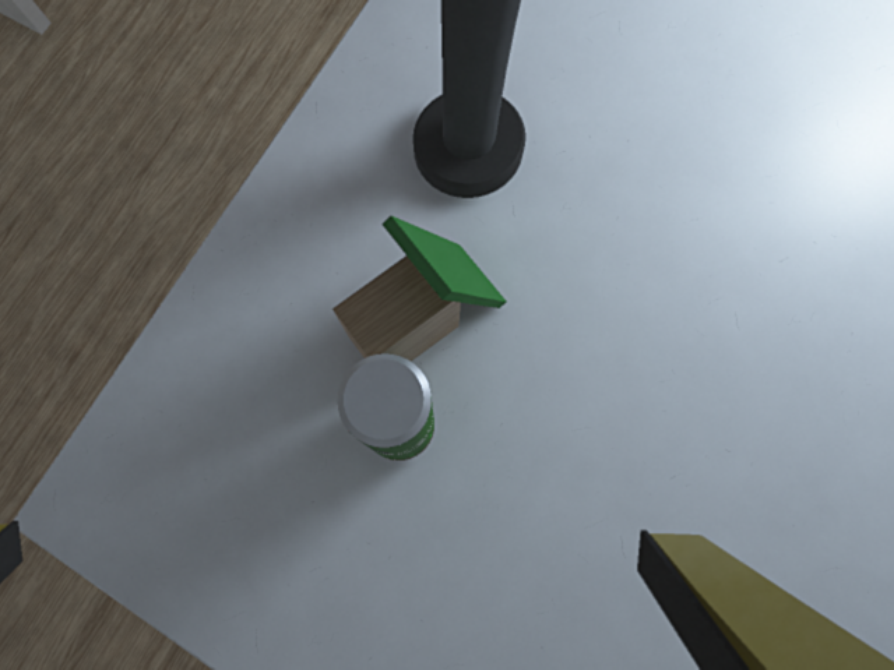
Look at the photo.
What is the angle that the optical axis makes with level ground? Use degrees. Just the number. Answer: 76
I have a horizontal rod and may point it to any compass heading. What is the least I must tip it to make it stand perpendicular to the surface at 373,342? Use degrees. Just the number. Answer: 90
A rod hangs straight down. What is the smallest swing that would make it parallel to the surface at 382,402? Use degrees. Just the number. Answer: 90
